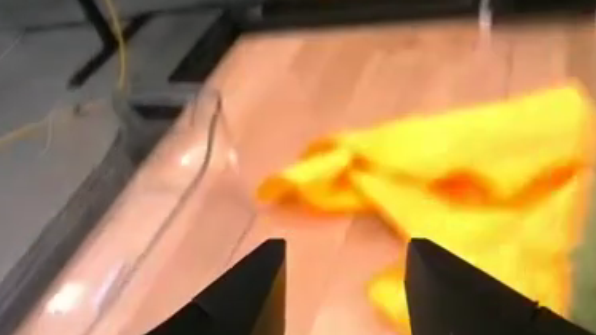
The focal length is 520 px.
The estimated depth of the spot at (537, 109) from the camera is 0.368 metres.
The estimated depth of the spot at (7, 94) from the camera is 3.009 metres.
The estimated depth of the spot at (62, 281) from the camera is 0.437 metres.
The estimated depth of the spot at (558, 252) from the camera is 0.282 metres.
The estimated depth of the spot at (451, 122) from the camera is 0.398 metres.
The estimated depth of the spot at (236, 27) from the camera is 0.701 metres.
